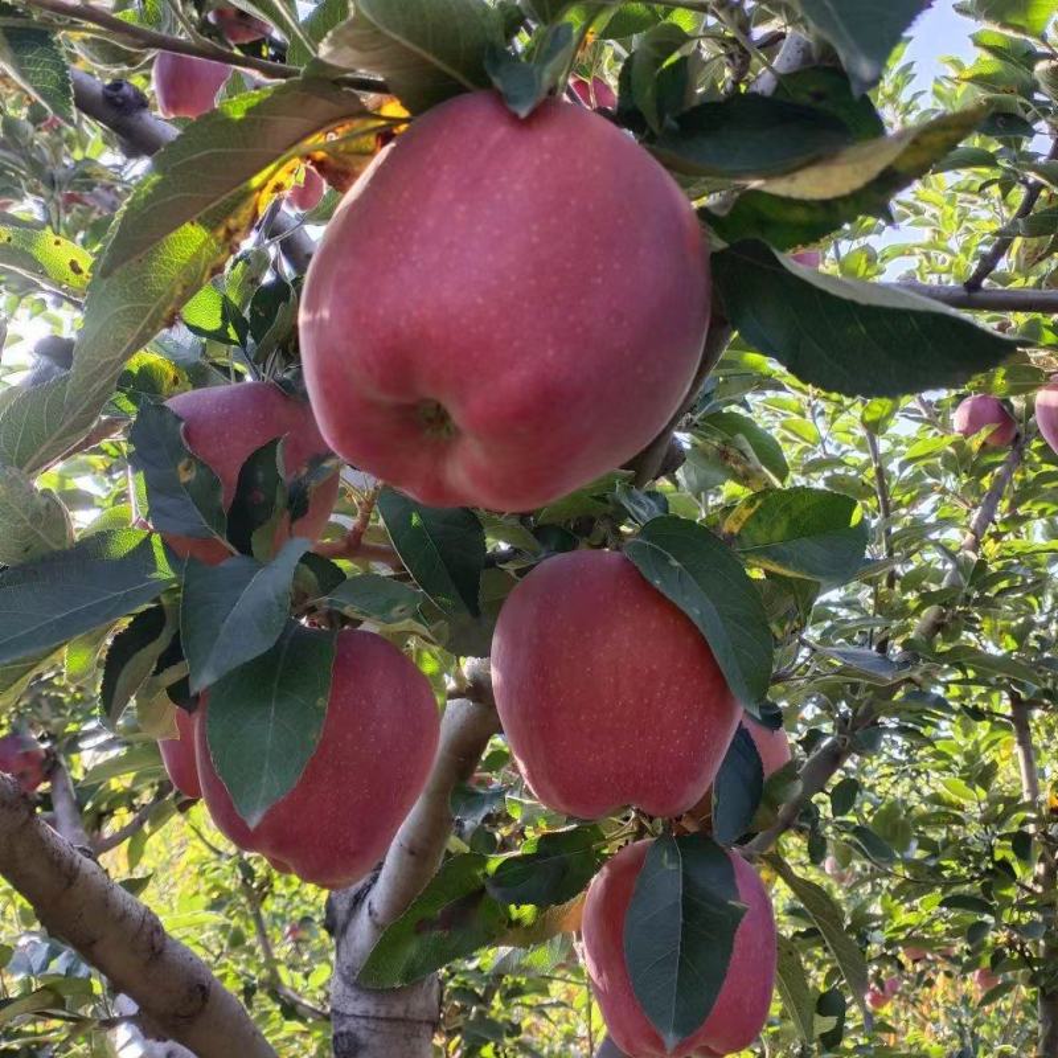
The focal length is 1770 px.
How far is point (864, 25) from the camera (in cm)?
35.0
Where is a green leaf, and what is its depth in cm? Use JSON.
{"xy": [848, 327], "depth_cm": 40.3}
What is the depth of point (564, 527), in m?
0.560
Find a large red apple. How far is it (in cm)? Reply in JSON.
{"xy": [503, 306], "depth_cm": 38.2}
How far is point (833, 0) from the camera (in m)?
0.352
